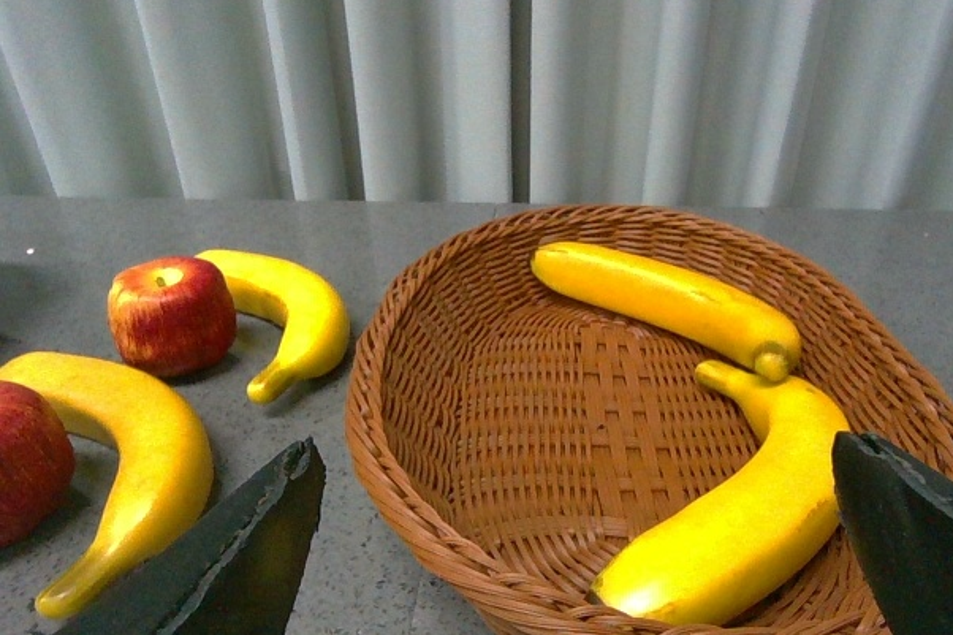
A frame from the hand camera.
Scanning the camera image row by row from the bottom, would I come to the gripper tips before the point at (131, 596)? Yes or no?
No.

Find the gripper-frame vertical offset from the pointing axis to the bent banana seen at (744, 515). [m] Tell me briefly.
Shift 0.108 meters down.

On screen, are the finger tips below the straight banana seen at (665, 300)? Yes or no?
Yes.

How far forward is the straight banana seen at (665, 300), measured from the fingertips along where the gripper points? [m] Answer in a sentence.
Only counting the approach direction, the straight banana seen at (665, 300) is forward of the fingertip plane by 0.260 meters.

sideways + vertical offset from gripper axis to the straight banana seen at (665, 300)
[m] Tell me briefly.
You'd move 0.087 meters right and 0.114 meters down.

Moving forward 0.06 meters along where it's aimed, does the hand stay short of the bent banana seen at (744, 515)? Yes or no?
Yes

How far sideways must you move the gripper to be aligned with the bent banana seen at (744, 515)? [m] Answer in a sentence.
The horizontal offset in the image from the tool tip to the bent banana seen at (744, 515) is 0.078 meters right.

